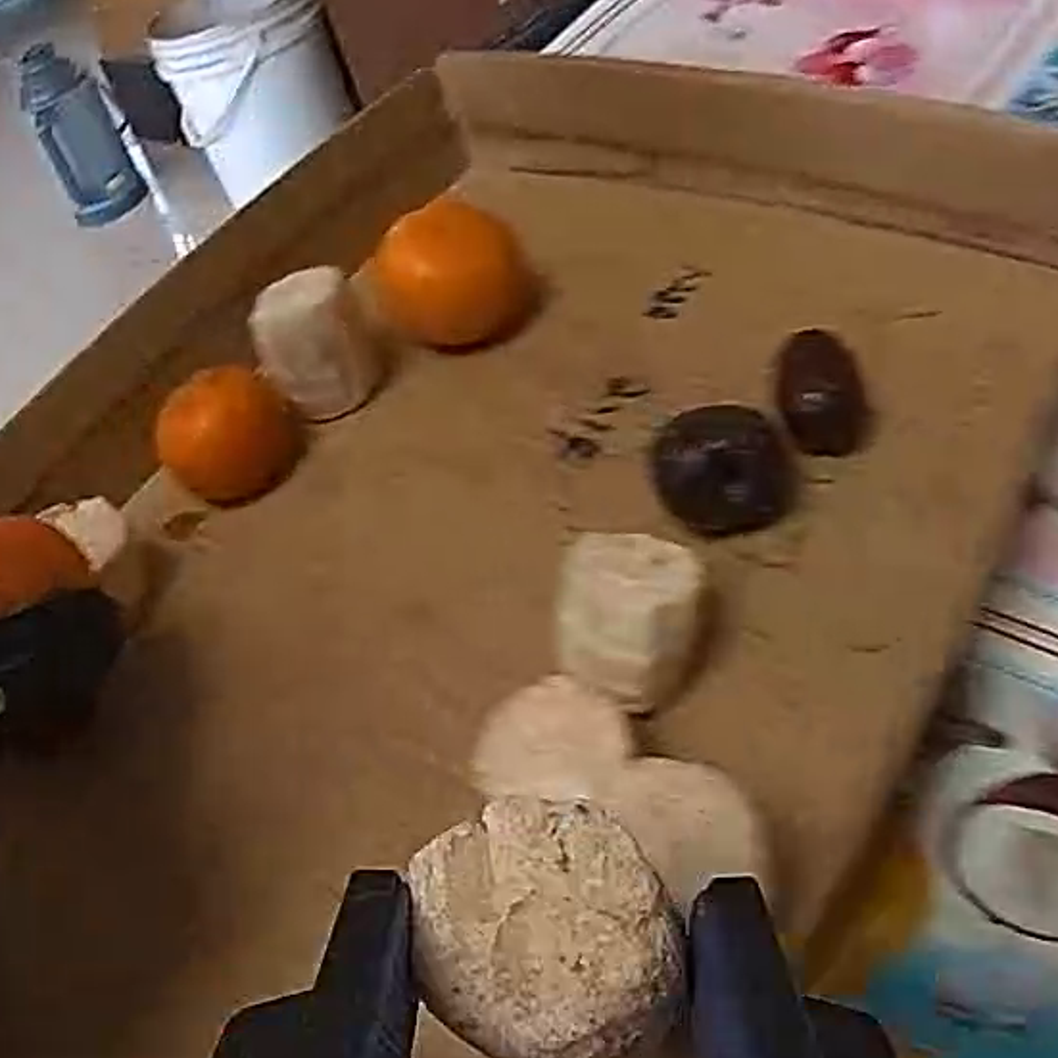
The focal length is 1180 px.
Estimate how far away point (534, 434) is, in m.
0.257
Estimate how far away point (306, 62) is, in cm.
175.3
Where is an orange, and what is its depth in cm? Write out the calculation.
Location: (446, 275)
Edges: (383, 310), (517, 243)
Span in pixels = sqrt((517 - 383)^2 + (310 - 243)^2) = 150 px
Actual span ≈ 3.5 cm
Distance from the camera = focal length * actual span / span in pixels = 1180 * 3.5 / 150 = 27.5 cm
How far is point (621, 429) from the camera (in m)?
0.252
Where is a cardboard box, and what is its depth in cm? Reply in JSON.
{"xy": [296, 699], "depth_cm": 22.6}
